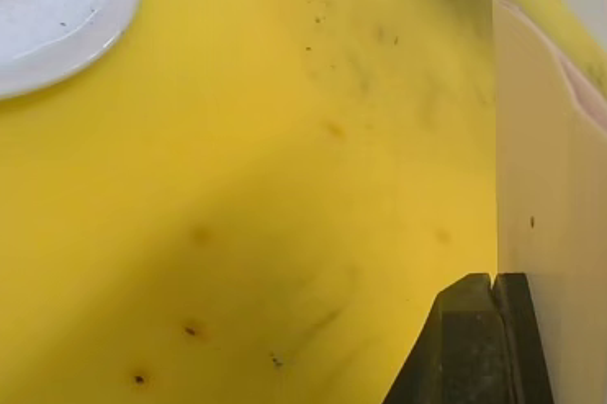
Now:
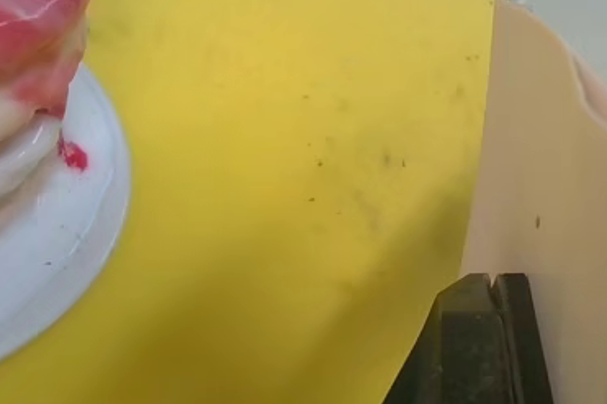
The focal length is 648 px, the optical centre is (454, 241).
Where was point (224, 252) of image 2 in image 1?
[225, 71]
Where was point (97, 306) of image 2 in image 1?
[101, 87]
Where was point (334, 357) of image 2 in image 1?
[322, 184]
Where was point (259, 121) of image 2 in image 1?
out of view
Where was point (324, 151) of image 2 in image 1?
[323, 11]
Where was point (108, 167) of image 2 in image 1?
out of view
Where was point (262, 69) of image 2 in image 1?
out of view
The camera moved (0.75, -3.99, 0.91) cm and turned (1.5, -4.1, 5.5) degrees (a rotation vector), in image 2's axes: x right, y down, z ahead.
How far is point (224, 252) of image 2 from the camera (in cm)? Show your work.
In image 1: (225, 71)
Lens distortion: small
With the camera's turn undone = (225, 71) rotated by (-1.5, 4.1, -5.5) degrees = (263, 112)
Disparity in y = 112 - 252 = -140 px
Pixels from centre = 112 - 241 = -129 px
Depth = (focal length · move down - pixels from centre · move ahead) / disparity = (648 · (-3.99) - (-129) · 0.91) / (-140) = (-2585.52 - (-117.39)) / (-140) = -2468.13 / (-140) = 17.6 cm
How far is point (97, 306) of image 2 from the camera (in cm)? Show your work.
In image 1: (101, 87)
Lens distortion: small
With the camera's turn undone = (101, 87) rotated by (-1.5, 4.1, -5.5) degrees = (149, 141)
Disparity in y = 141 - 306 = -165 px
Pixels from centre = 141 - 241 = -100 px
Depth = (focal length · move down - pixels from centre · move ahead) / disparity = (648 · (-3.99) - (-100) · 0.91) / (-165) = (-2585.52 - (-91)) / (-165) = -2494.52 / (-165) = 15.1 cm
